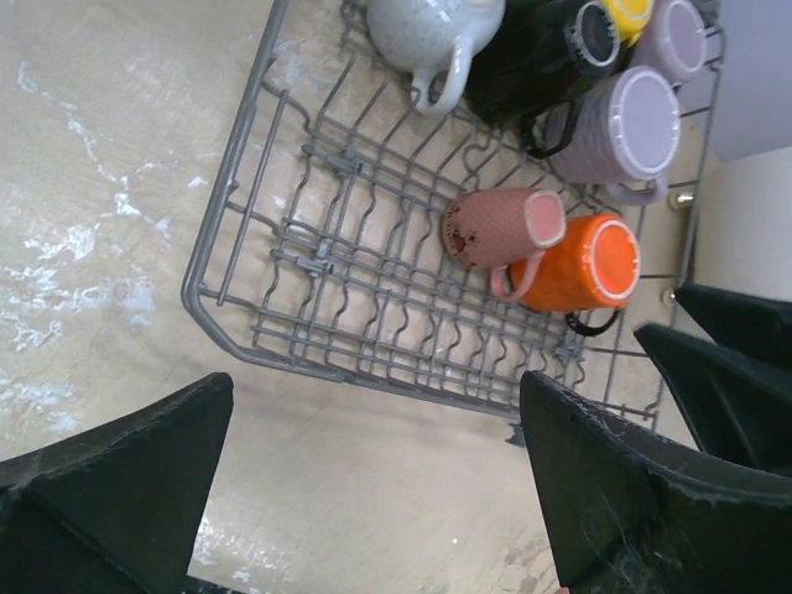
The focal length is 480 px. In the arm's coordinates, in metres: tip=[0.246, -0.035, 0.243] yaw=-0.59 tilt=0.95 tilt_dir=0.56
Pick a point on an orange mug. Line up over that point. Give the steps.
Orange mug: at (589, 271)
Going straight down, the gripper lands at: (229, 336)
Error right in the picture ≈ 0.265 m
Error up in the picture ≈ 0.050 m
Picture right, in the arm's axes = (cos(yaw), sin(yaw)) = (cos(-0.59), sin(-0.59)) = (0.831, -0.556)
Picture up, in the arm's axes = (-sin(yaw), cos(yaw)) = (0.556, 0.831)
Move = error right × picture right + error up × picture up = 0.265 × (0.831, -0.556) + 0.050 × (0.556, 0.831) = (0.248, -0.106) m
Target = tip + move = (0.246, -0.035) + (0.248, -0.106) = (0.494, -0.141) m
Distance to move = √(0.248² + (-0.106)²) = 0.270 m
Lined up to begin with (within 0.02 m)? 0.270 ≥ 0.02, so no
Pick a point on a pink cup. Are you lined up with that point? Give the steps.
Pink cup: at (499, 228)
Going straight down, the gripper lands at: (229, 336)
Error right in the picture ≈ 0.186 m
Error up in the picture ≈ 0.082 m
Picture right, in the arm's axes = (cos(yaw), sin(yaw)) = (cos(-0.59), sin(-0.59)) = (0.831, -0.556)
Picture up, in the arm's axes = (-sin(yaw), cos(yaw)) = (0.556, 0.831)
Move = error right × picture right + error up × picture up = 0.186 × (0.831, -0.556) + 0.082 × (0.556, 0.831) = (0.200, -0.035) m
Target = tip + move = (0.246, -0.035) + (0.200, -0.035) = (0.446, -0.070) m
Distance to move = √(0.200² + (-0.035)²) = 0.203 m
Lined up (within 0.02 m)? 0.203 ≥ 0.02, so no
